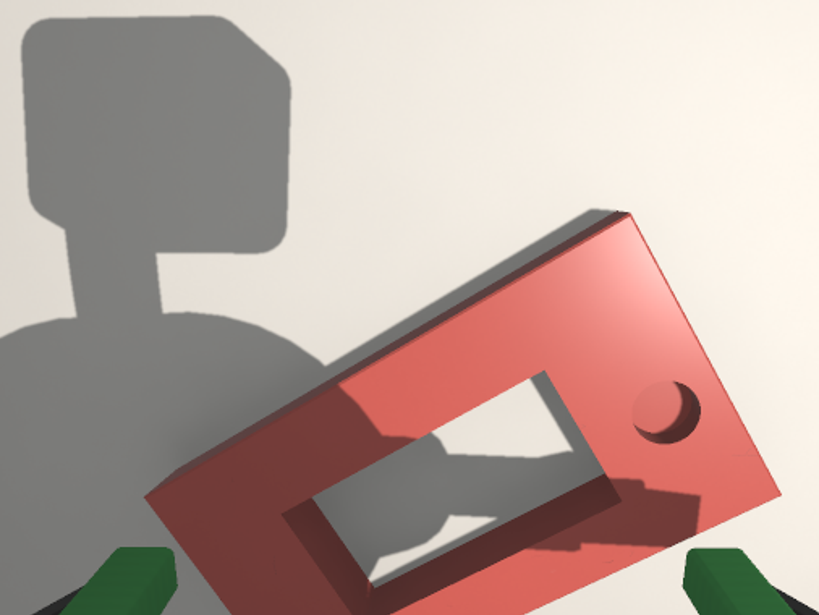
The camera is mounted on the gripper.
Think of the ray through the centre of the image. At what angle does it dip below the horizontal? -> 77 degrees
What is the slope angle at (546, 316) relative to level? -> 0 degrees
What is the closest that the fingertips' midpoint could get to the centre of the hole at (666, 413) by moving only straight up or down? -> 4.6 cm
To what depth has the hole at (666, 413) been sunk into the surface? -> 0.6 cm
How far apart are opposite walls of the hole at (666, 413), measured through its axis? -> 1.3 cm
